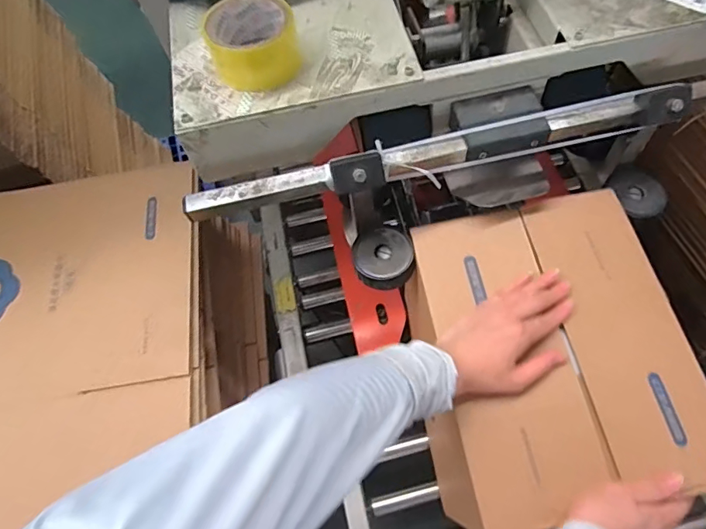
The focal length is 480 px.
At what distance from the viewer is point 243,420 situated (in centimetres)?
29.5

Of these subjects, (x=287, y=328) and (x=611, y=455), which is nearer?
(x=611, y=455)

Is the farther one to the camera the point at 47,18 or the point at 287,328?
the point at 47,18

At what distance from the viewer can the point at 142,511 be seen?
229 mm

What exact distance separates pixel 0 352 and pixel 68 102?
0.674 m

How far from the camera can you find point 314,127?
541 mm

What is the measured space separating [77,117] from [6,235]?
0.478 meters

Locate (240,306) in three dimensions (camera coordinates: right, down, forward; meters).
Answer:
(-0.203, 0.077, 0.893)

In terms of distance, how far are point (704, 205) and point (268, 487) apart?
99.8 centimetres

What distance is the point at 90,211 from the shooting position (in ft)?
2.702

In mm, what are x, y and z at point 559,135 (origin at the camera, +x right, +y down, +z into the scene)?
(234, -145, 524)

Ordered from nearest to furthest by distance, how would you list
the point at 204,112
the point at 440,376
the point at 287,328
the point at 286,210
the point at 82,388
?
1. the point at 440,376
2. the point at 204,112
3. the point at 82,388
4. the point at 287,328
5. the point at 286,210

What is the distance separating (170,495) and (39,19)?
1257 mm

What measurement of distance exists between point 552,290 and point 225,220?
0.663m

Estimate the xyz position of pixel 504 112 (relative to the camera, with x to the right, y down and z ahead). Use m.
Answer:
(0.171, -0.170, 0.524)

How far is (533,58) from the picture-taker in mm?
509

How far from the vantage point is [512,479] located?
45.2 cm

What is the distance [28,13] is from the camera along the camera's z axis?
1074 mm

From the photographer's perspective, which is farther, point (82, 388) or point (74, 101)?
point (74, 101)

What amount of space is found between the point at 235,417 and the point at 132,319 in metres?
0.436

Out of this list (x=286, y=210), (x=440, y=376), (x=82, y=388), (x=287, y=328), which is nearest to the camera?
(x=440, y=376)

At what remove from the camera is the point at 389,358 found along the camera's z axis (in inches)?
16.40

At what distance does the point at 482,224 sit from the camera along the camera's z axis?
1.857 feet
